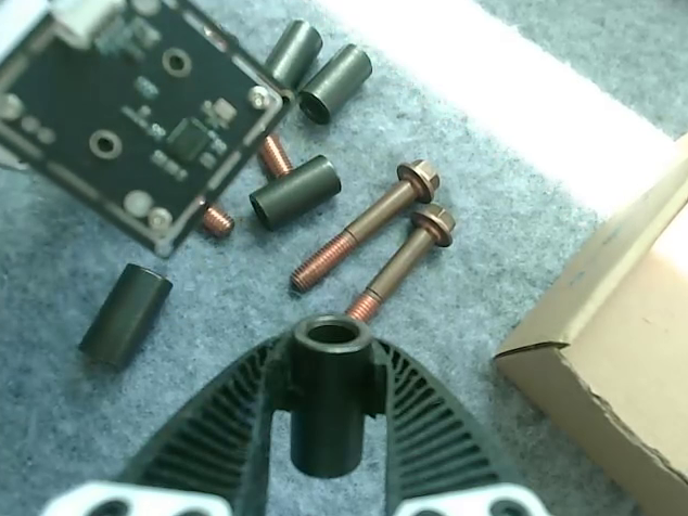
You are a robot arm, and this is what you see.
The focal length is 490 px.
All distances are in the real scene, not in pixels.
dist the spot at pixel 109,112 to the spot at pixel 64,411 - 116 mm.
the spot at pixel 109,112 depth from viewpoint - 108 mm.
which farther the spot at pixel 205,493 vs the spot at pixel 272,196 - The spot at pixel 272,196.
the spot at pixel 193,408 vs the spot at pixel 649,322 farther - The spot at pixel 649,322.
